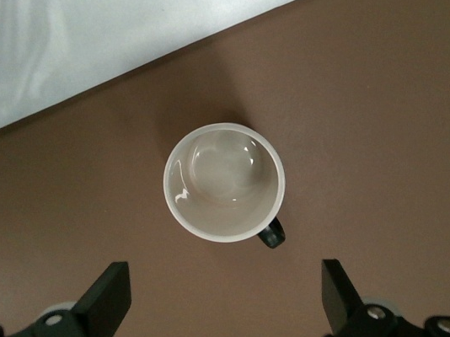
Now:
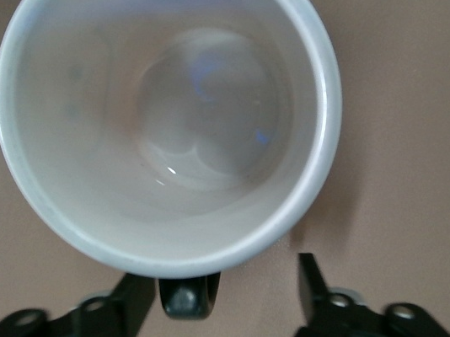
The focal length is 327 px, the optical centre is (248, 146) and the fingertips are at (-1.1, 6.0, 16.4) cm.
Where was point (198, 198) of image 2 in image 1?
[252, 202]
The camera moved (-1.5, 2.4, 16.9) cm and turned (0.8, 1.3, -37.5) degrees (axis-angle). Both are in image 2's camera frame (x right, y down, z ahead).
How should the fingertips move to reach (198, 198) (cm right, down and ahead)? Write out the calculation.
Match in image 1: (252, 202)
Lens distortion: small
With the camera's turn undone = (252, 202) rotated by (-0.8, -1.3, 37.5) degrees = (209, 195)
Shift in x = 209 - 198 = 11 px
Pixels from centre = 209 - 248 = -39 px
Depth = (focal length · move right - pixels from centre · move ahead) / shift = (327 · (-1.5) - (-39) · 16.9) / 11 = (-490.5 - (-659.1)) / 11 = 168.6 / 11 = 15.3 cm
Right of the camera = (x - centre x) · depth / focal length = (198 - 248) · 15.3 / 327 = -2.3 cm
Down from the camera = (y - centre y) · depth / focal length = (198 - 146) · 15.3 / 327 = 2.4 cm
From the fingertips = (right, down, depth) - fingertips = (-2.3, 2.4, 15.3) - (-1.1, 6.0, 16.4) = (-1.2, -3.6, -1.1) cm
Between the fingers? no
